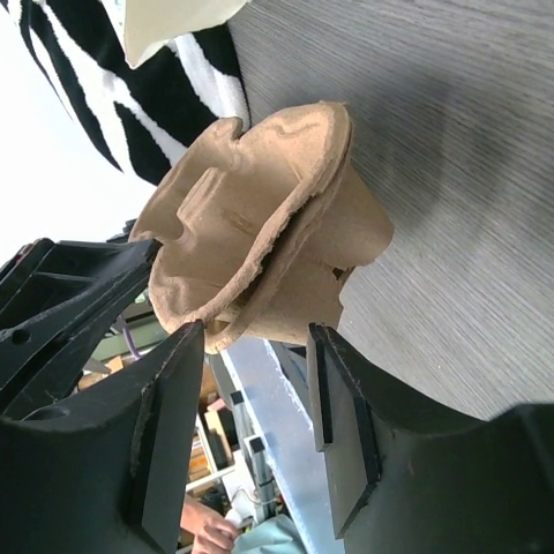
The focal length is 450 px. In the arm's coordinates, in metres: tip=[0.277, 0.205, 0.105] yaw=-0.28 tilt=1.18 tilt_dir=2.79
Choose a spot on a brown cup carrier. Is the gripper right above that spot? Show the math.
Brown cup carrier: pixel (267, 193)
Where the gripper would land: (484, 257)
Gap right in the image ≈ -0.068 m
Gap up in the image ≈ 0.001 m
Image right, in the arm's axes = (cos(yaw), sin(yaw)) = (cos(-0.28), sin(-0.28)) = (0.961, -0.276)
Image up, in the arm's axes = (-sin(yaw), cos(yaw)) = (0.276, 0.961)
Move = gap right * image right + gap up * image up = -0.068 * (0.961, -0.276) + 0.001 * (0.276, 0.961) = (-0.065, 0.020) m
New position = tip + move = (0.277, 0.205) + (-0.065, 0.020) = (0.212, 0.225) m
Distance to move = sqrt((-0.065)^2 + 0.020^2) = 0.068 m
Lined up (within 0.02 m)? 0.068 >= 0.02, so no
